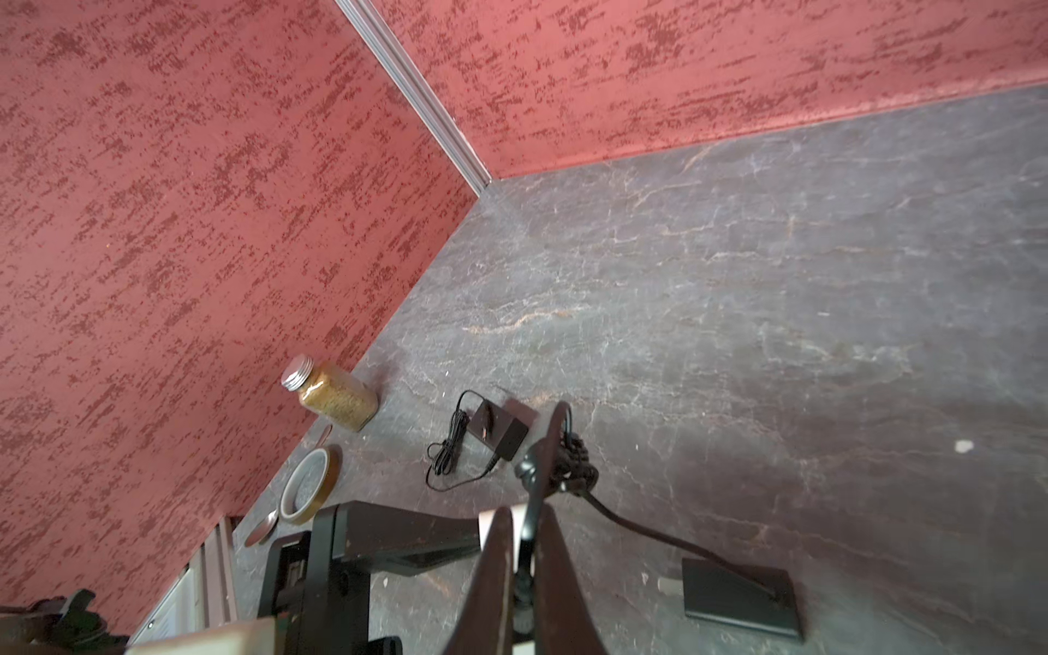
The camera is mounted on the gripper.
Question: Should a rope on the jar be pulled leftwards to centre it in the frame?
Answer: No.

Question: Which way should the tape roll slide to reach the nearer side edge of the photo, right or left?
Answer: Left.

